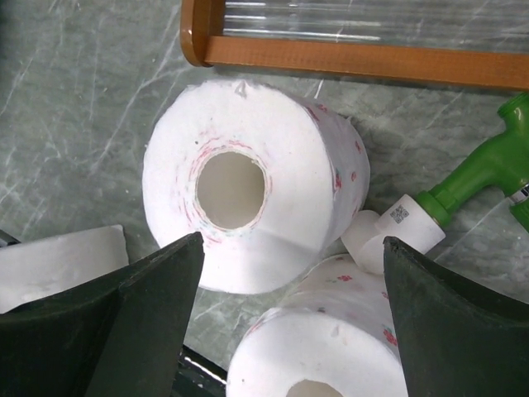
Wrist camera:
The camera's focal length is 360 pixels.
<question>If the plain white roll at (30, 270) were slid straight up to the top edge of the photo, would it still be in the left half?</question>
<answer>Yes.</answer>
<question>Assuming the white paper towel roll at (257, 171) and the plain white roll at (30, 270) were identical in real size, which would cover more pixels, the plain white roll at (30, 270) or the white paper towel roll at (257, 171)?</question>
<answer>The white paper towel roll.</answer>
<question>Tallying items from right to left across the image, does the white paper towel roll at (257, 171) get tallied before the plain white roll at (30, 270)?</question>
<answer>Yes.</answer>
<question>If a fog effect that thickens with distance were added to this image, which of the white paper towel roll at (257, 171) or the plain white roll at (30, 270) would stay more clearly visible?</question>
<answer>The white paper towel roll.</answer>
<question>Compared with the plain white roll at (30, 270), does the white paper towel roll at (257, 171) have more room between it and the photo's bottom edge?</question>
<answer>Yes.</answer>
